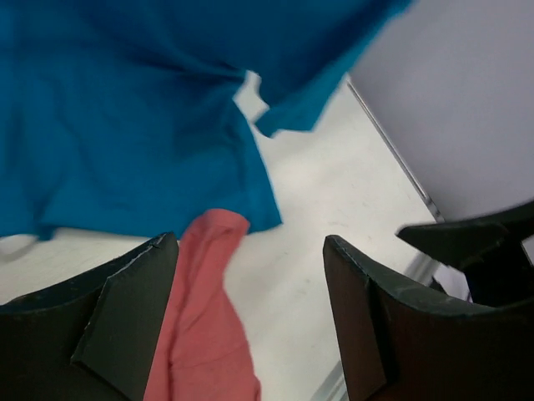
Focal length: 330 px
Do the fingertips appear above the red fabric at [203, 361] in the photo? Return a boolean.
true
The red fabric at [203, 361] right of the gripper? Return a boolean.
false
